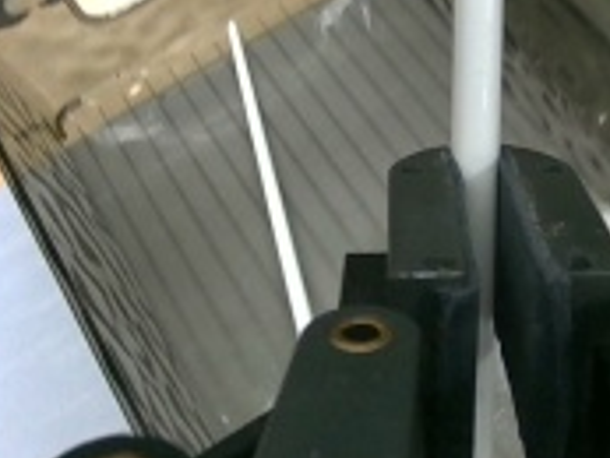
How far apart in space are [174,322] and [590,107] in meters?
0.153

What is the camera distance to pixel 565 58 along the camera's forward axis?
0.733 feet

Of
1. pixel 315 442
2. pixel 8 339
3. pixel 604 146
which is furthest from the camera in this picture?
pixel 8 339

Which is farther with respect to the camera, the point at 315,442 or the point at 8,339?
the point at 8,339

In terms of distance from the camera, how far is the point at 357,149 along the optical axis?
278 millimetres

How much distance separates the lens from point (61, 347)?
0.274m

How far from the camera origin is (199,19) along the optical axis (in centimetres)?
30.5

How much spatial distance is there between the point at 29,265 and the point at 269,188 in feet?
0.293

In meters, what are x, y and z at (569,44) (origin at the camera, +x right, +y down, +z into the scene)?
(0.079, -0.055, 0.216)

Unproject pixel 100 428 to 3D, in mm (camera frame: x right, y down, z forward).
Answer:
(-63, 63, 261)

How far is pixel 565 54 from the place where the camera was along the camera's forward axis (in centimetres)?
22.1

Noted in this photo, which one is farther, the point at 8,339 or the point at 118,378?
the point at 8,339

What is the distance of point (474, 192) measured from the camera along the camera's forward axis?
0.087 meters

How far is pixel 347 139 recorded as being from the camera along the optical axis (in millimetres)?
281

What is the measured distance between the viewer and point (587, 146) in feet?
0.795

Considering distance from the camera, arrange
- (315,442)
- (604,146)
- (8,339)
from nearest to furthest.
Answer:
(315,442)
(604,146)
(8,339)

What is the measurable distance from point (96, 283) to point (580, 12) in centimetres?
15.4

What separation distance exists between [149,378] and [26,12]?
136 millimetres

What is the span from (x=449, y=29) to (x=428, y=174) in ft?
0.723

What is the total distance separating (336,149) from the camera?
0.918 feet

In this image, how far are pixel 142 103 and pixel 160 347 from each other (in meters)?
0.102

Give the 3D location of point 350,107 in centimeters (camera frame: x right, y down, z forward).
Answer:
(1.8, -4.6, 28.5)

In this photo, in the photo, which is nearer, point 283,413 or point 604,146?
point 283,413
